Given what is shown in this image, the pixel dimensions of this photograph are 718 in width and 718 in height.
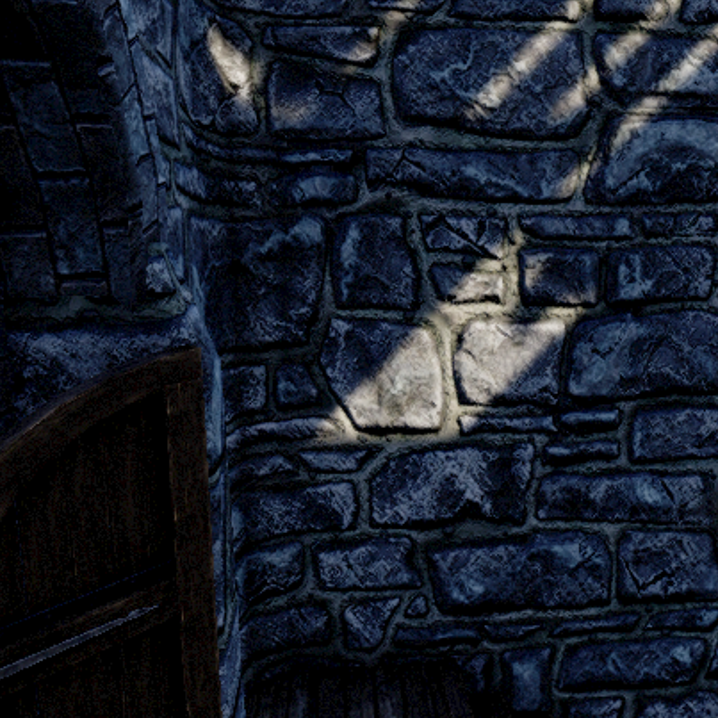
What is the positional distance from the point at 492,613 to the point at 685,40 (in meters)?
3.97

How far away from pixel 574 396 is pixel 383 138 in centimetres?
209

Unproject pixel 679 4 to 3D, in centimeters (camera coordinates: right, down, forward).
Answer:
(196, -217, 332)

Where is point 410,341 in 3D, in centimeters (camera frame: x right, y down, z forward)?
(34, -12, 368)

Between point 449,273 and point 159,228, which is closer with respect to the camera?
point 159,228

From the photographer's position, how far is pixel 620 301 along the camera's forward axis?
3.68 metres

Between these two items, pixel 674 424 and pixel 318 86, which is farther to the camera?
pixel 674 424

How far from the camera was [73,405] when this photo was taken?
1.68 metres

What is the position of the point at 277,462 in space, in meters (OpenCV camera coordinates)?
(-0.53, 0.67, 3.78)

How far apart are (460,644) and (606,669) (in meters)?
1.10

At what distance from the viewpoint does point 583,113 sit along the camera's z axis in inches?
135

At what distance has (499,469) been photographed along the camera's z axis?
12.7 feet

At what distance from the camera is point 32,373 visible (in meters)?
2.01

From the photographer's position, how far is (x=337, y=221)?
3.51m

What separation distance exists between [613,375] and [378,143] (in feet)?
7.08

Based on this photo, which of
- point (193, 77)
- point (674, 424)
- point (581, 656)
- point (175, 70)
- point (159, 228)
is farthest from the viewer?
point (581, 656)

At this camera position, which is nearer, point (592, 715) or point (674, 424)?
point (674, 424)

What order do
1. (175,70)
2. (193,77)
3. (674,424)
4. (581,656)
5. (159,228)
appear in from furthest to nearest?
(581,656), (674,424), (193,77), (175,70), (159,228)

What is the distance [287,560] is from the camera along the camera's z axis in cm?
394

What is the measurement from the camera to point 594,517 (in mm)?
3980

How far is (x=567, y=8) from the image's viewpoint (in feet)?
10.8

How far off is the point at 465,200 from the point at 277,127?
1.24 m

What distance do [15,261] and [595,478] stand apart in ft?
11.8
